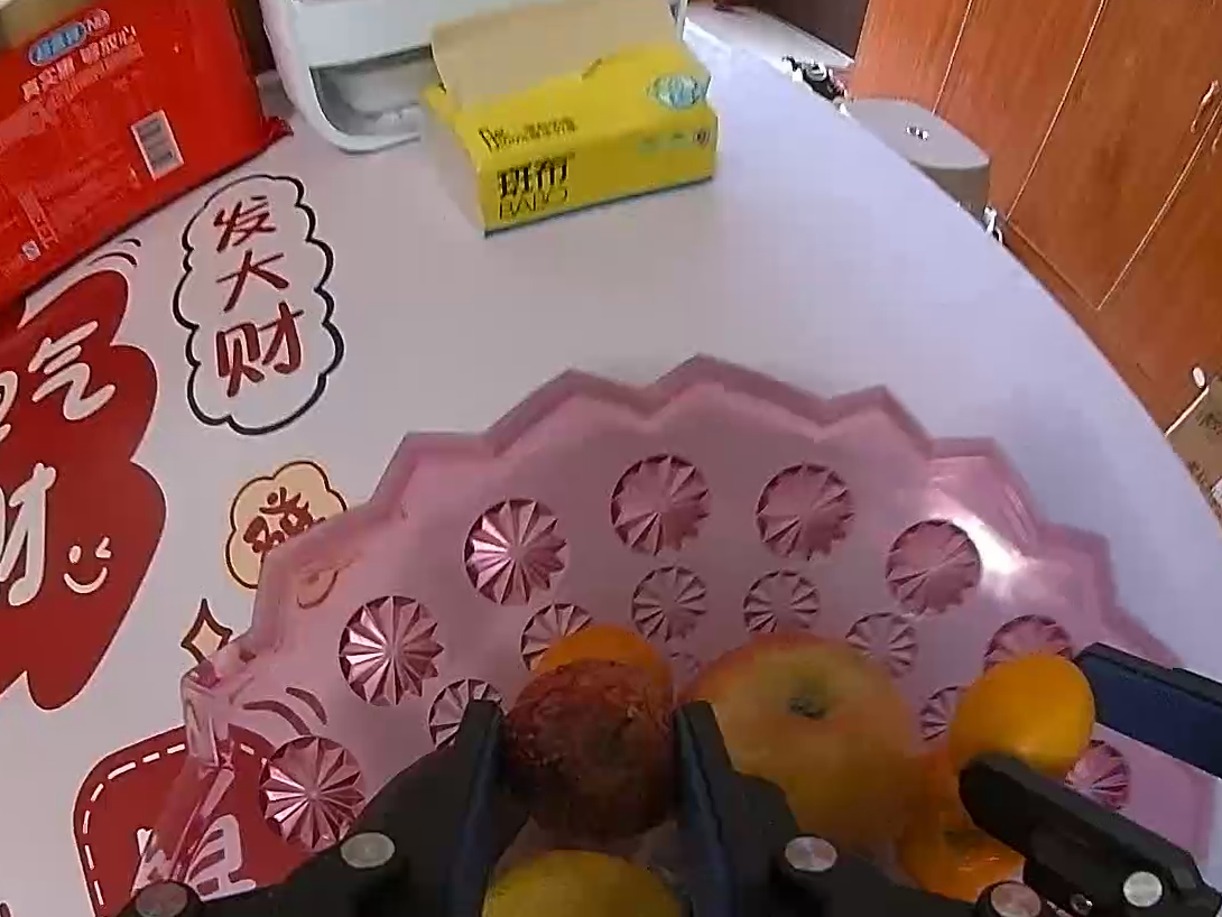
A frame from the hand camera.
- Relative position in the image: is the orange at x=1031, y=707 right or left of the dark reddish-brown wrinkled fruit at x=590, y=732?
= right
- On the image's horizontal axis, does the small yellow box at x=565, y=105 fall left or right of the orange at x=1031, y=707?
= left
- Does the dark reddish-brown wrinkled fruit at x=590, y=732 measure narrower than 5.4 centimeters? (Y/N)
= Y
